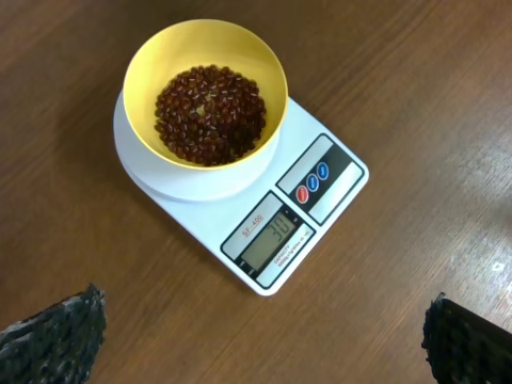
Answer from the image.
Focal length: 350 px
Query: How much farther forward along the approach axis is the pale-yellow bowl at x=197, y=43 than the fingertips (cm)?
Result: 23.5 centimeters
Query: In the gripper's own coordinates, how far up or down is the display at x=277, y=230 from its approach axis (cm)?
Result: Down: 9.2 centimeters
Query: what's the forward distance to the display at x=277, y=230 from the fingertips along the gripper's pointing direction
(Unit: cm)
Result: 18.8 centimeters
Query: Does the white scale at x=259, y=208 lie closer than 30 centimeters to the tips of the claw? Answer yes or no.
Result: Yes
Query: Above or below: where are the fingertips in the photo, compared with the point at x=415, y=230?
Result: Below
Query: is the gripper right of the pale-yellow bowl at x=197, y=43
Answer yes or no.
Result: Yes
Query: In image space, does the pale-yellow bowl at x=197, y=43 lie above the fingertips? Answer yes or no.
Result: Yes
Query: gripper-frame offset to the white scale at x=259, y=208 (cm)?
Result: Left: 0.9 centimeters, then down: 7.4 centimeters, then forward: 19.6 centimeters
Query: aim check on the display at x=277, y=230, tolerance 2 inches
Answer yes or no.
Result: No
